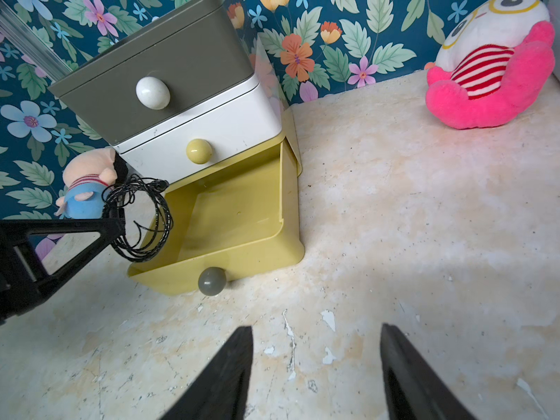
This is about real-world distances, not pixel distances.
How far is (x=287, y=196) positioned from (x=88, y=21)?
24.35 inches

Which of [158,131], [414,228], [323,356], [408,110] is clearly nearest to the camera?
[323,356]

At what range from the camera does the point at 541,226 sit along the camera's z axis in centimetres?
17.7

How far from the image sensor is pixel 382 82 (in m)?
0.420

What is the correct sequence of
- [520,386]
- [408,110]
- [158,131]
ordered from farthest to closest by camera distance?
[408,110] > [158,131] > [520,386]

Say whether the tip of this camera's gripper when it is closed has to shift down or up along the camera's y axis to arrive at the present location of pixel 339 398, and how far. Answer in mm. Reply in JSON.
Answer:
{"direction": "down", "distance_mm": 89}

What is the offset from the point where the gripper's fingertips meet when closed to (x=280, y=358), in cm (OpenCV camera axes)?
(-1.1, 7.9, 12.5)

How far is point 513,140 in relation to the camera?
0.233 metres

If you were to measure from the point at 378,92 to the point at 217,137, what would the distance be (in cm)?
29.9

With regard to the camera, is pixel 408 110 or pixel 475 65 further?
pixel 408 110

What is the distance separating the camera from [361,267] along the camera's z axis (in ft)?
0.765

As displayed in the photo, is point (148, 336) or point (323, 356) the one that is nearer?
point (323, 356)

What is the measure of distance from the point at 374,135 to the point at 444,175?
12.5 centimetres

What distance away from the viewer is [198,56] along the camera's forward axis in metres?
0.241

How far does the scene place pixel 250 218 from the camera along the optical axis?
1.136 feet

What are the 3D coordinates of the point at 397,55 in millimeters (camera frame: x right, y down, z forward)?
(222, -272, 412)

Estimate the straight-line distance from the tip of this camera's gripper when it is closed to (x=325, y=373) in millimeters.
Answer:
130

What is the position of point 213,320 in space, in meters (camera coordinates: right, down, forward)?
(-0.073, 0.117, 0.282)

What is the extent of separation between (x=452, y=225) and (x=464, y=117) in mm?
134

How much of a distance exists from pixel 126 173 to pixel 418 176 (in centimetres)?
66.7

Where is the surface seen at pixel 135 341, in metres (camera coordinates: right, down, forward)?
(-0.173, 0.149, 0.315)

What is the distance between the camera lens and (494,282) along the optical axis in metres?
0.172

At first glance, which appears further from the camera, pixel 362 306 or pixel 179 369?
pixel 179 369

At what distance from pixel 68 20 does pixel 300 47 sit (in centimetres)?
51.4

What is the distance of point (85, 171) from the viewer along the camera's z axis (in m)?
0.570

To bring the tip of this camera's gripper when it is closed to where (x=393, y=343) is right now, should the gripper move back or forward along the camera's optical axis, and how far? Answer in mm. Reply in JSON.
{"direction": "back", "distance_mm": 17}

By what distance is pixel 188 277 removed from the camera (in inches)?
11.68
